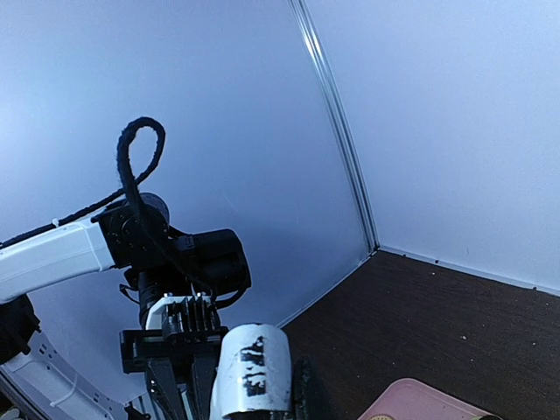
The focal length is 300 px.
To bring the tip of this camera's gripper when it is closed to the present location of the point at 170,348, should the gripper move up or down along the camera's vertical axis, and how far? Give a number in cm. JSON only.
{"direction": "down", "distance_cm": 6.1}

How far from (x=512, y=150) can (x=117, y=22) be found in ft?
2.60

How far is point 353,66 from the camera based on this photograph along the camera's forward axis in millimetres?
644

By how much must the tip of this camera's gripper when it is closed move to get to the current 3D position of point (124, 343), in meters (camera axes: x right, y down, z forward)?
(-0.134, 0.058, 0.112)

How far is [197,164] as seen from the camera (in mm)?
576

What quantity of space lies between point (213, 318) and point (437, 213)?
616 millimetres

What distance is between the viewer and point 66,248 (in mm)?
236

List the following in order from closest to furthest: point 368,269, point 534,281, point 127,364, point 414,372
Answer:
point 127,364, point 414,372, point 534,281, point 368,269

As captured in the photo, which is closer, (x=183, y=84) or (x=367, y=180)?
(x=183, y=84)

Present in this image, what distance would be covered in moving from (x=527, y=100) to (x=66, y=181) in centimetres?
82.5

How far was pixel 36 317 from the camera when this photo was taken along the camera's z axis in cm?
27.8

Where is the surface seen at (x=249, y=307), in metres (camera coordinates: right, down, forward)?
(-0.081, 0.236, 0.674)

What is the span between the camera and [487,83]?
16.21 inches

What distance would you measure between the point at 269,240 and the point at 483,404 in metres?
0.55

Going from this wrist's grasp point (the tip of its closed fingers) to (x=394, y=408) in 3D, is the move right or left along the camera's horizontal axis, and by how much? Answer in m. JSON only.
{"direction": "right", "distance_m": 0.173}

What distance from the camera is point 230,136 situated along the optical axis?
1.997ft

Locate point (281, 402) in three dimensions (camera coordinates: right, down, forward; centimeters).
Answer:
(-0.1, 4.9, 6.4)

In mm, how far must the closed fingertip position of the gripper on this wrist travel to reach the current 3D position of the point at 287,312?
678

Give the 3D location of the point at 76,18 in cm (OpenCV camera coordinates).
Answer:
(-40.5, -36.9, 39.7)

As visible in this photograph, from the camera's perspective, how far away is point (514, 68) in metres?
0.36

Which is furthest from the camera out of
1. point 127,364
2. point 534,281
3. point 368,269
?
point 368,269

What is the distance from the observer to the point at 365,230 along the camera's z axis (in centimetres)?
85.5

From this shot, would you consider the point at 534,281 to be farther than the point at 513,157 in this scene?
Yes

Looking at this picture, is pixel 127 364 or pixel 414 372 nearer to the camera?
pixel 127 364

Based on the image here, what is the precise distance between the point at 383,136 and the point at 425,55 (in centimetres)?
23.0

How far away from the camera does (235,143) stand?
2.021 ft

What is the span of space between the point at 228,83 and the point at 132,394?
2.434 ft
